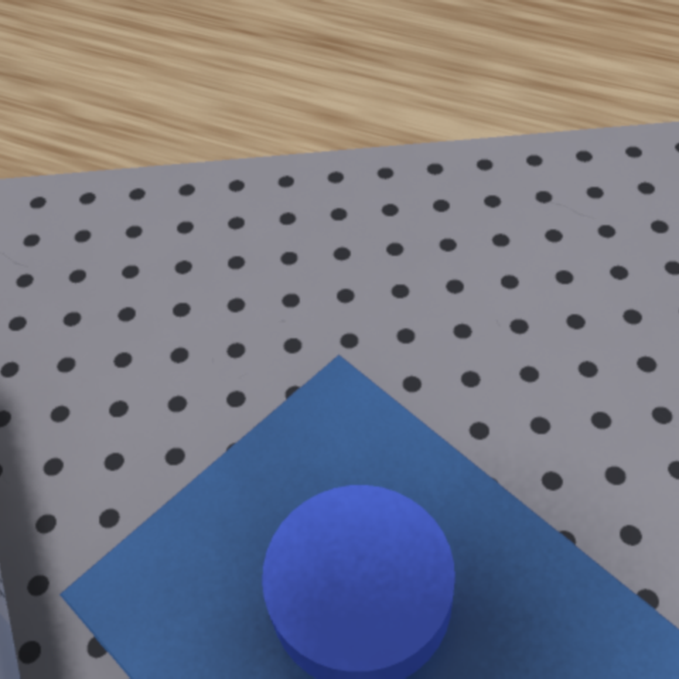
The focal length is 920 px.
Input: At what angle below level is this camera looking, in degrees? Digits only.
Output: 55
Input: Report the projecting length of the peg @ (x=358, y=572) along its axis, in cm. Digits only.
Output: 1.4
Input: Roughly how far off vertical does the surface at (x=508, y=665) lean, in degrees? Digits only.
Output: 90
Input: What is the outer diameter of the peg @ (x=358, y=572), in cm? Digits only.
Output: 3.9
